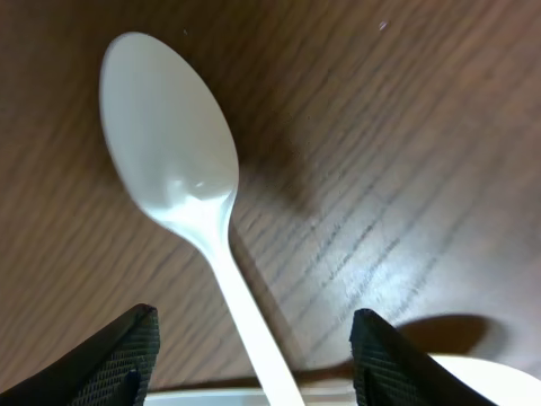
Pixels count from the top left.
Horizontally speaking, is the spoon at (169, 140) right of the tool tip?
no
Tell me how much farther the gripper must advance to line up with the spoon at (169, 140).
3.6 cm
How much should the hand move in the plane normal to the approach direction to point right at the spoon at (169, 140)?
left by 2.5 cm, up by 4.2 cm
